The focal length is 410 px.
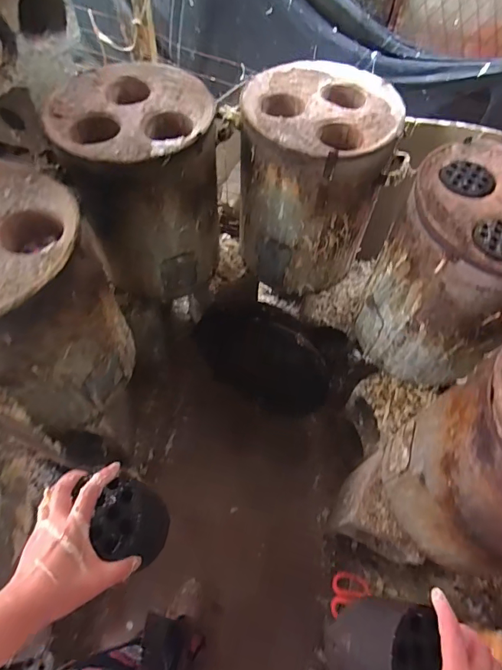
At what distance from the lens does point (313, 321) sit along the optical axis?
1.221 m

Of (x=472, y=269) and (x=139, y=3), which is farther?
(x=139, y=3)

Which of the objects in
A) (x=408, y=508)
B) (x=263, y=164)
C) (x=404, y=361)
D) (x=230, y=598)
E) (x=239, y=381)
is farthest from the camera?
(x=239, y=381)

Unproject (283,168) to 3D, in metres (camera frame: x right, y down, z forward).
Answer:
(0.072, -0.365, 0.907)

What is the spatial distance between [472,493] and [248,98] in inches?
35.68

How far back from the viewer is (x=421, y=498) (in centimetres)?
79.9

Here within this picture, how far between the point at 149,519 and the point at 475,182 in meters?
0.844

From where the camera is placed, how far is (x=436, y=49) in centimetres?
147.9

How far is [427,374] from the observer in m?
1.067

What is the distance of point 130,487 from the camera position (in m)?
0.450

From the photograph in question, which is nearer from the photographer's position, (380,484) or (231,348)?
(380,484)

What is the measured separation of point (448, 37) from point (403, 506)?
5.104ft

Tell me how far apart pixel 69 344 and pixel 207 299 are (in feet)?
1.754

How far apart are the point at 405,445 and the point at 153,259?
741 mm

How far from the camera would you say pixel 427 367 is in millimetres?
1030

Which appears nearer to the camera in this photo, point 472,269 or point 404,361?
point 472,269

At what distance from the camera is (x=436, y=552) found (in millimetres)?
860

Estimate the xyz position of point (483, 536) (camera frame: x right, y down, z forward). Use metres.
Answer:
(0.381, 0.331, 0.679)

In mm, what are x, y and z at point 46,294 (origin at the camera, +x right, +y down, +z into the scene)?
(-336, -66, 680)

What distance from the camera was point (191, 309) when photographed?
1.556 meters

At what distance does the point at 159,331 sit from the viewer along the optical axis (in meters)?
1.401

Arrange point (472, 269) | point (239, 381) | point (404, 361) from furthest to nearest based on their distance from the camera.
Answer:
point (239, 381), point (404, 361), point (472, 269)

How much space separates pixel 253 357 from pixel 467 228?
758 millimetres
